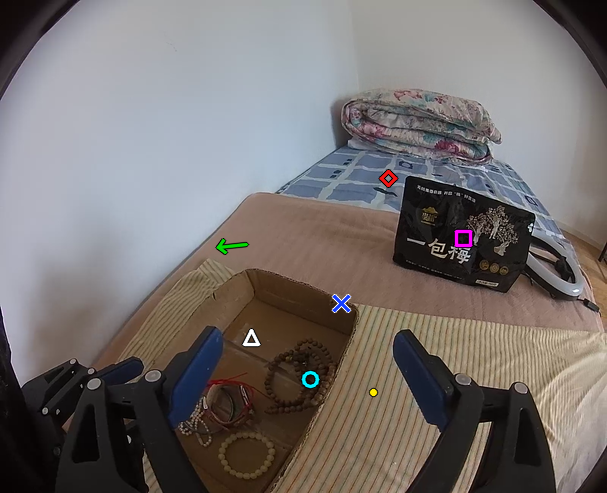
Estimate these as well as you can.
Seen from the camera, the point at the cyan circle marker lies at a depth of 23.9 cm.
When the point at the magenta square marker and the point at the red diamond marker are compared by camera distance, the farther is the point at the red diamond marker.
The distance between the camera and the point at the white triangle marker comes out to 28.7 cm.
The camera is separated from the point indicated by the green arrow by 45.5 cm.
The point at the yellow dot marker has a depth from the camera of 22.6 cm.
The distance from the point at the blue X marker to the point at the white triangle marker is 12.6 cm.
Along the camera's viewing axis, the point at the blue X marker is 25.3 cm out.
